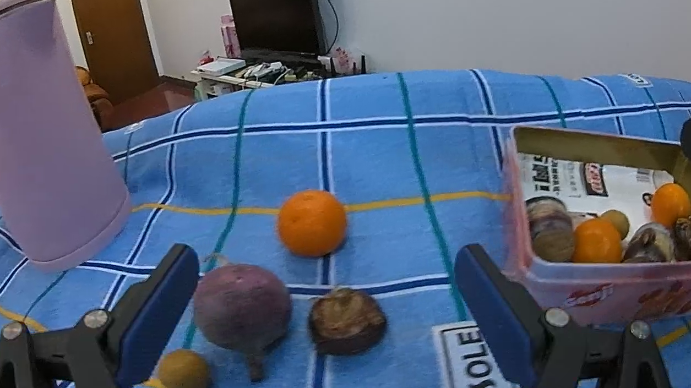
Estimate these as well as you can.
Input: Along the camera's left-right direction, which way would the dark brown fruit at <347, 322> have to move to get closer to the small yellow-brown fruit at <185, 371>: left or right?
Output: left
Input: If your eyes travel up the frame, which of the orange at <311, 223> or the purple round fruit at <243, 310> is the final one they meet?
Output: the orange
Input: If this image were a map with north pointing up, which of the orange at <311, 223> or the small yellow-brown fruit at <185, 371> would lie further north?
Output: the orange
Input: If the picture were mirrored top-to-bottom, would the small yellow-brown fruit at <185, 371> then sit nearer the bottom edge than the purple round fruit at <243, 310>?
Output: no
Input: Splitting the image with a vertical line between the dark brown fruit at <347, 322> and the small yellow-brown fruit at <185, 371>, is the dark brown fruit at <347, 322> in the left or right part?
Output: right
